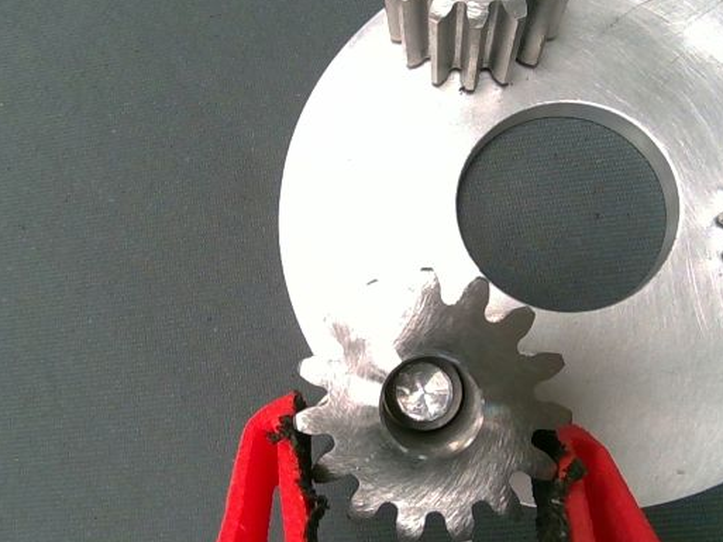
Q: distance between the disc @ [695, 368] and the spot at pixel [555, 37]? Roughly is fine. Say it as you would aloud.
eight centimetres
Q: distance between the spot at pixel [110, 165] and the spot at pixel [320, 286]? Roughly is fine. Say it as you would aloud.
seven centimetres
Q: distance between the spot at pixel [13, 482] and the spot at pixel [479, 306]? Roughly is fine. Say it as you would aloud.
thirteen centimetres
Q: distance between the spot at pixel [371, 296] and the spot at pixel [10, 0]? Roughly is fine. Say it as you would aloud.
fifteen centimetres
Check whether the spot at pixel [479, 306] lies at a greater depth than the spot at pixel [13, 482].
no
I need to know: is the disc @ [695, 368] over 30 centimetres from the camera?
no
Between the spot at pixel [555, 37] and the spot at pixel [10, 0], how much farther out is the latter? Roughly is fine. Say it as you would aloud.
three centimetres
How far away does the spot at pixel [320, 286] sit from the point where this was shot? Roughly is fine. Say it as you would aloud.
thirteen centimetres
